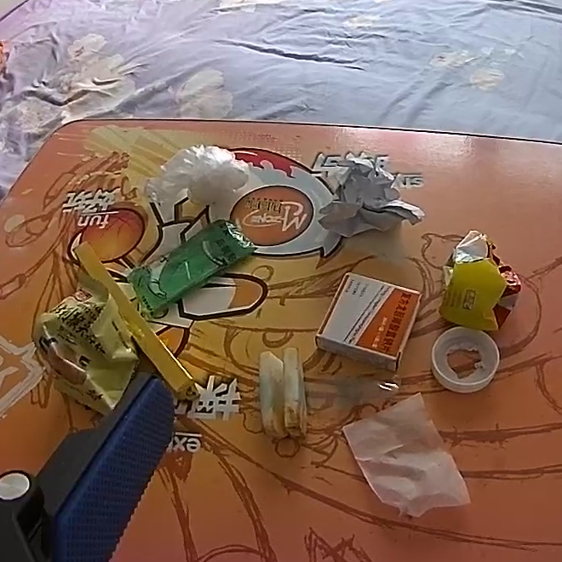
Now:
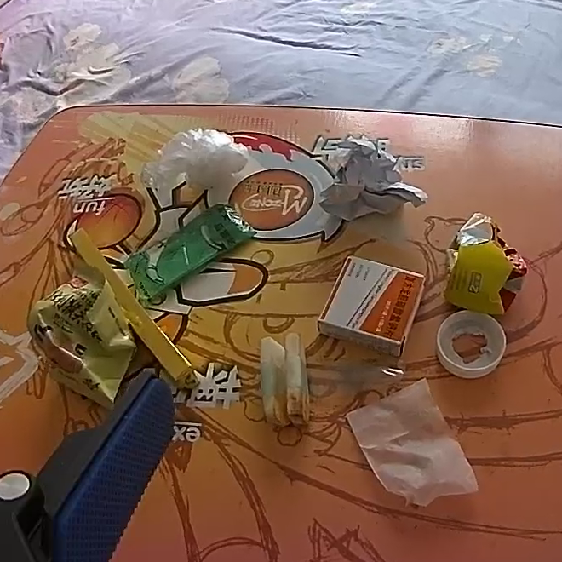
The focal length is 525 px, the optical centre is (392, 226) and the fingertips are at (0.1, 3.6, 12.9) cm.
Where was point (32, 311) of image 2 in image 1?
[37, 323]
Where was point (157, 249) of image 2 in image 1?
[160, 264]
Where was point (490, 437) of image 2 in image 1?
[483, 450]
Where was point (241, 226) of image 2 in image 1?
[242, 242]
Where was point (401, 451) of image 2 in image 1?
[396, 464]
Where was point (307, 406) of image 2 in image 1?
[305, 419]
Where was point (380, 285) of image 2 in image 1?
[376, 301]
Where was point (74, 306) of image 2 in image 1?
[78, 319]
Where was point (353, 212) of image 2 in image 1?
[352, 229]
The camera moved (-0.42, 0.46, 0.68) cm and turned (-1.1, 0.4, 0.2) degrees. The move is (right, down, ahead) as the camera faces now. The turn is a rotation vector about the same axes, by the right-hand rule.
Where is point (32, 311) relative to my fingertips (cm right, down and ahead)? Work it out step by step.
Match in image 1: (37, 323)
Lens distortion: too large to triangulate
Depth ≈ 25.8 cm
Right of the camera ≈ -21.6 cm
Down from the camera ≈ 5.1 cm
From the fingertips = (right, down, depth) - fingertips = (-21.6, 5.1, 25.8) - (0.1, 3.6, 12.9) = (-21.7, 1.5, 12.9) cm
Would the fingertips close on that exact spot? no
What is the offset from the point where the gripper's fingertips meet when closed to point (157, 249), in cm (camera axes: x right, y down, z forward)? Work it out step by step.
Match in image 1: (160, 264)
Lens distortion: too large to triangulate
Depth ≈ 33.6 cm
Right of the camera ≈ -16.2 cm
Down from the camera ≈ 1.6 cm
From the fingertips = (right, down, depth) - fingertips = (-16.2, 1.6, 33.6) - (0.1, 3.6, 12.9) = (-16.3, -2.0, 20.7) cm
Would the fingertips close on that exact spot? no
